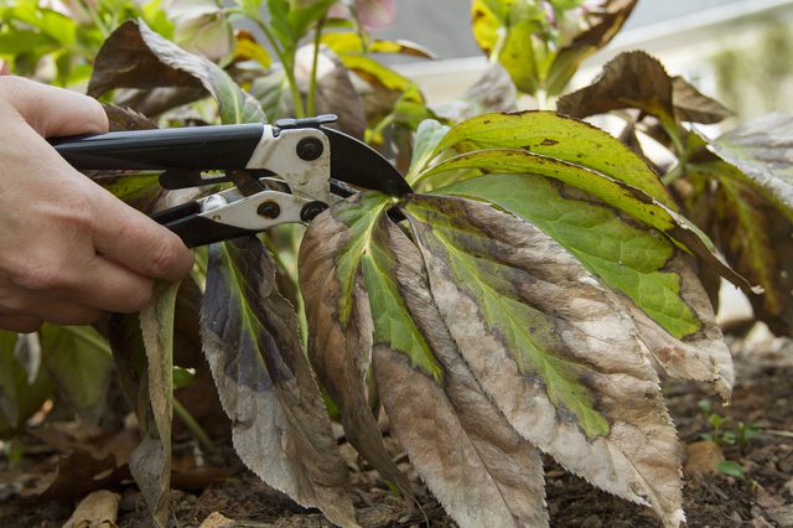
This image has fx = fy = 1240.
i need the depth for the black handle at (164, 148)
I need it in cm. About 50.8 cm from the camera.
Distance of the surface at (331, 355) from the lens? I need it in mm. About 491 mm from the camera.
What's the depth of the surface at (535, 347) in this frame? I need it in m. The surface at (535, 347) sits about 0.479 m away.
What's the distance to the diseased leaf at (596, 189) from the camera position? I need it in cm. About 51.9 cm.
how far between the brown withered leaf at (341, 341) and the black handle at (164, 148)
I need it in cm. Roughly 10.9 cm in a straight line.
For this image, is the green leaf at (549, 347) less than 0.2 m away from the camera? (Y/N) N
